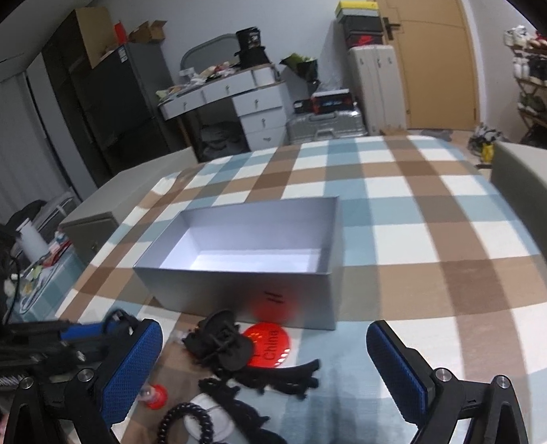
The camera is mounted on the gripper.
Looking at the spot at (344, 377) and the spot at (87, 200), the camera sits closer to the spot at (344, 377).
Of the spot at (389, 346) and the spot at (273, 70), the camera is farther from the spot at (273, 70).
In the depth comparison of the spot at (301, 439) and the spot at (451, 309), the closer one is the spot at (301, 439).
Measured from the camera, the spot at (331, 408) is 123 mm away.
